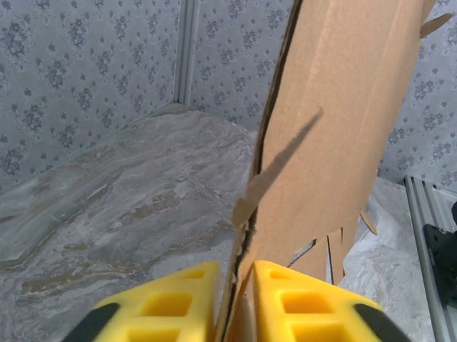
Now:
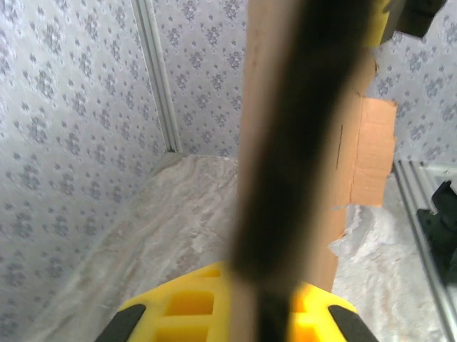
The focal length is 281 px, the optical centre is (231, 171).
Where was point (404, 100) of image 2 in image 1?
[439, 110]
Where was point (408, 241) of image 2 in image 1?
[410, 250]
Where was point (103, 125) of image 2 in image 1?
[116, 32]
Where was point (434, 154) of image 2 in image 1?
[451, 179]
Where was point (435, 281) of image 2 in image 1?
[432, 296]
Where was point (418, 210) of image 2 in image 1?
[425, 225]
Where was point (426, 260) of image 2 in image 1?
[428, 274]
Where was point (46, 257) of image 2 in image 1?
[5, 144]
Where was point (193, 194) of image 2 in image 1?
[190, 144]
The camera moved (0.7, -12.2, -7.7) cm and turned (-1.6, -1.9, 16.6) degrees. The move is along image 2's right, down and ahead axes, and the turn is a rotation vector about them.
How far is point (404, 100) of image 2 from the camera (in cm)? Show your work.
Same point in image 1: (439, 110)
Lens distortion: small
Corrected for the turn = (439, 110) rotated by (1.6, 1.9, -16.6) degrees = (427, 40)
Disparity in y = 40 − 100 = -60 px
Pixels from centre = 40 − 171 = -131 px
Depth = (focal length × move down − pixels from centre × move ahead) ÷ disparity = (281 × (-12.2) − (-131) × (-7.7)) ÷ (-60) = (-3428.2 − 1008.7) ÷ (-60) = -4436.9 ÷ (-60) = 73.9 cm
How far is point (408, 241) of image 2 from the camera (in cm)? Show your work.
Same point in image 1: (410, 250)
Lens distortion: small
Corrected for the turn = (410, 250) rotated by (1.6, 1.9, -16.6) degrees = (437, 187)
Disparity in y = 187 − 241 = -54 px
Pixels from centre = 187 − 171 = 16 px
Depth = (focal length × move down − pixels from centre × move ahead) ÷ disparity = (281 × (-12.2) − 16 × (-7.7)) ÷ (-54) = (-3428.2 − (-123.2)) ÷ (-54) = -3305 ÷ (-54) = 61.2 cm
